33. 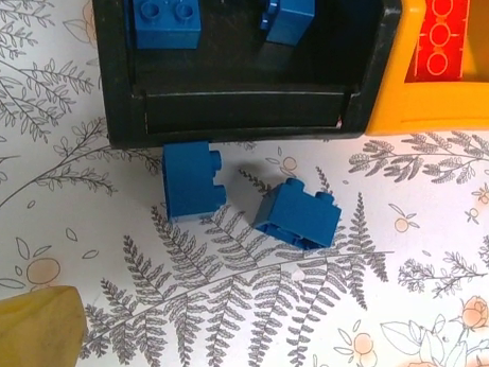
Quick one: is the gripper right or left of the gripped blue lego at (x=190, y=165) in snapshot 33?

right

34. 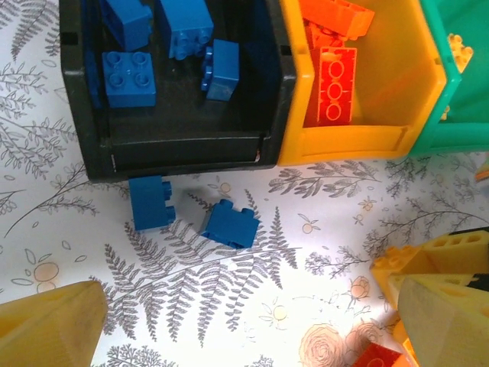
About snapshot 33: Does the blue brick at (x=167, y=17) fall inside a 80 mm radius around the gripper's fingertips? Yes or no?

no

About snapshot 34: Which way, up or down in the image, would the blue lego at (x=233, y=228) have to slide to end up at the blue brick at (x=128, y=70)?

up

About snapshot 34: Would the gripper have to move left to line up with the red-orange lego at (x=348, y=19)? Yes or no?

no

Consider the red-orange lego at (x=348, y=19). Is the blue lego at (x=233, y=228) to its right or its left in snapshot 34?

left

